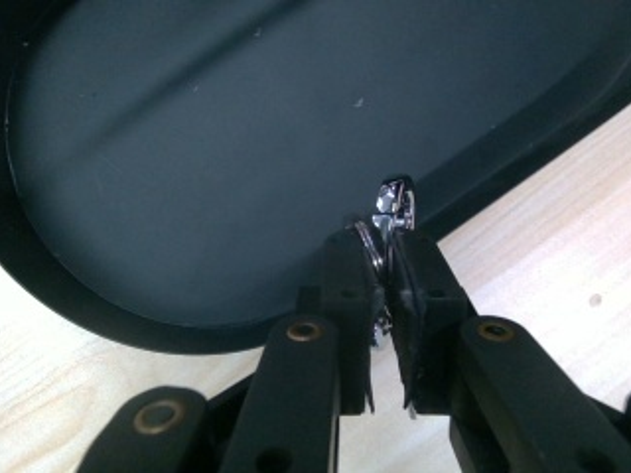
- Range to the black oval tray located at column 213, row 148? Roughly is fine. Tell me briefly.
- It's roughly 7 inches from the lens.
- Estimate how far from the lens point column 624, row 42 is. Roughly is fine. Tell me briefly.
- It's about 7 inches away.
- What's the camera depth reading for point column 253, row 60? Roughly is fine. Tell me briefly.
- Around 7 inches.
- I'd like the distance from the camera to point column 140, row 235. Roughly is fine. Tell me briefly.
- It's roughly 7 inches from the lens.
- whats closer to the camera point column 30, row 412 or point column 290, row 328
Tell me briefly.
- Point column 290, row 328 sits closer.
